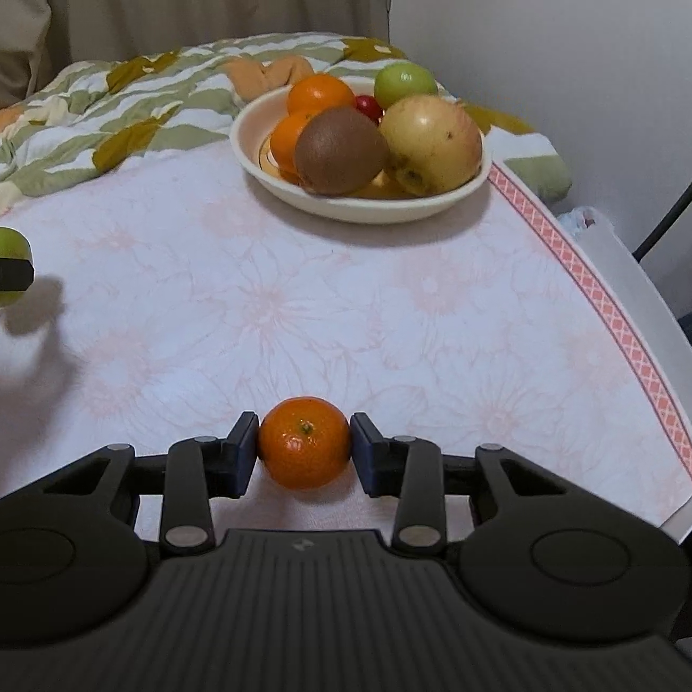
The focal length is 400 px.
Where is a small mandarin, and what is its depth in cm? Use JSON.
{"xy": [304, 447], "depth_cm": 12.4}
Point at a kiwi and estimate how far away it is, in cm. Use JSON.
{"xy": [339, 152], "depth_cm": 21.2}
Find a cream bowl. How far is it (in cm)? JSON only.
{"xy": [349, 211], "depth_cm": 23.1}
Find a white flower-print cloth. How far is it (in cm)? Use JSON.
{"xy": [296, 298], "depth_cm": 23.0}
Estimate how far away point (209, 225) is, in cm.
26.6
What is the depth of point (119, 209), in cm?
28.3
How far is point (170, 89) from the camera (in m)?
0.785
